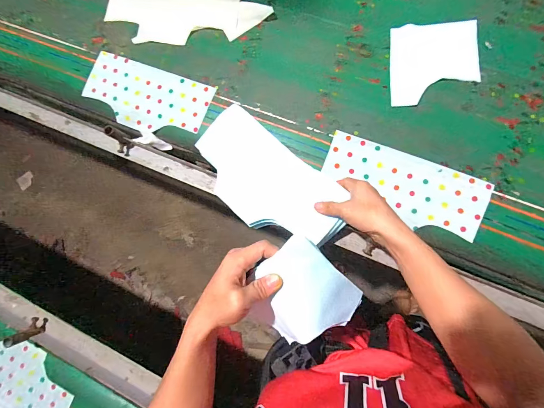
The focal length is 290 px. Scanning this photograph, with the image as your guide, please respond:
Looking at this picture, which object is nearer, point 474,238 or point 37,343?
point 474,238

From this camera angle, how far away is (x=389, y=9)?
55.1 cm

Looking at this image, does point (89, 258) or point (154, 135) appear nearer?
point (154, 135)

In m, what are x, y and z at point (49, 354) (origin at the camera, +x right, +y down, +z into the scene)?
(-0.453, 0.306, 0.584)

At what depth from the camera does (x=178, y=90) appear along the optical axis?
601 mm

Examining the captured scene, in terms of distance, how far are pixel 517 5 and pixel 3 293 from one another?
1.19 meters

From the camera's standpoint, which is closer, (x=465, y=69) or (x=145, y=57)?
(x=465, y=69)

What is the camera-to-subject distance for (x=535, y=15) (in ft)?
1.71

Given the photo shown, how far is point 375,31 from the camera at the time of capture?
0.55 meters

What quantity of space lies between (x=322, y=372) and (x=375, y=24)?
613mm

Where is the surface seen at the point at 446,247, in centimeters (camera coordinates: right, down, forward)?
(30.4, 7.6, 50.2)

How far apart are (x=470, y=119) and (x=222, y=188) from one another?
0.46 m

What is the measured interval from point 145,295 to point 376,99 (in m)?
1.39

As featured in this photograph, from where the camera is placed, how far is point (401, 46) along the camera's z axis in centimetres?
53.9

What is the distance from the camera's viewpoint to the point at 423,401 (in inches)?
14.03

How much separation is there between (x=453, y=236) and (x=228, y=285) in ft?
1.34

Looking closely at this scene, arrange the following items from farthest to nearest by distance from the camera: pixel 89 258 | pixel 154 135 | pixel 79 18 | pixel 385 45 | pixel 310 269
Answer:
1. pixel 89 258
2. pixel 79 18
3. pixel 154 135
4. pixel 385 45
5. pixel 310 269

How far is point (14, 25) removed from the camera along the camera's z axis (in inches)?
26.86

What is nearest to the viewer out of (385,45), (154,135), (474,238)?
(474,238)

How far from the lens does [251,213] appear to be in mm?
526

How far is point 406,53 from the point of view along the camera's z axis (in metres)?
0.54

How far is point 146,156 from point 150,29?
279mm

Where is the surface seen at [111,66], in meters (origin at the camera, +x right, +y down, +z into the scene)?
(-0.353, -0.303, 0.634)
